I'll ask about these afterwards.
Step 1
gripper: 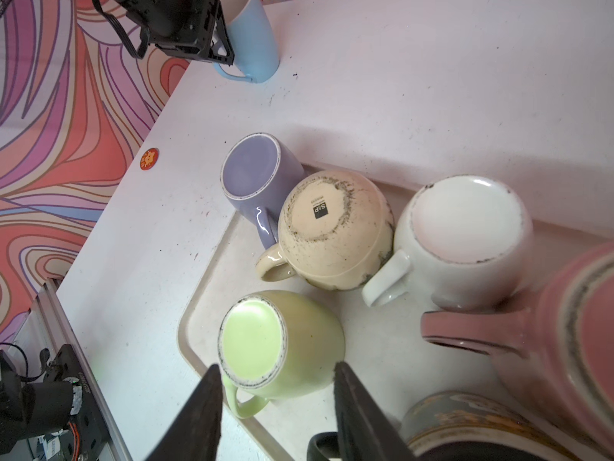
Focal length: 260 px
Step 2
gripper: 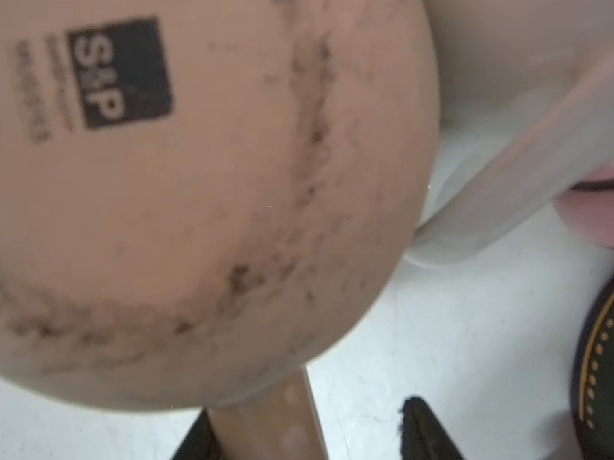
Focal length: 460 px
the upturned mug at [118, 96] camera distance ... 50 mm
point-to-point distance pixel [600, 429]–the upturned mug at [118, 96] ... 165 mm
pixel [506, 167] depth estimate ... 78 mm
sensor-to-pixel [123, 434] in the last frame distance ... 151 mm
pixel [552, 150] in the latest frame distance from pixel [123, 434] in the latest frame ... 143 mm
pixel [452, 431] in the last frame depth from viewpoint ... 160 mm
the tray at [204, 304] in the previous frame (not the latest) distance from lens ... 325 mm
